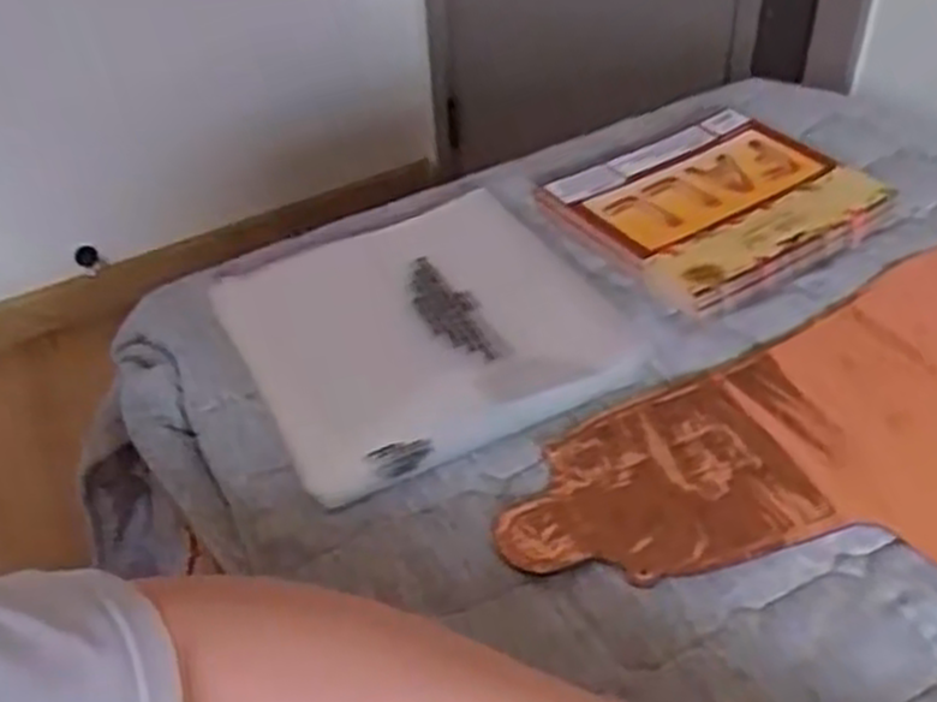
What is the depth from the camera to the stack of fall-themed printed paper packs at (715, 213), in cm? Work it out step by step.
Opposite edges: (537, 197), (891, 190)
Actual size across the line of sight ~ 25.4 cm
Size in the image = sqrt((891 - 537)**2 + (197 - 190)**2) = 354 px
Focal length ~ 940 px
Distance = focal length * actual size / size in the image = 940 * 25.4 / 354 = 67.4 cm
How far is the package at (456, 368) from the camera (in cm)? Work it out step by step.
Opposite edges: (292, 461), (628, 320)
Actual size across the line of sight ~ 22.6 cm
Size in the image = sqrt((628 - 292)**2 + (461 - 320)**2) = 364 px
Distance = focal length * actual size / size in the image = 940 * 22.6 / 364 = 58.4 cm
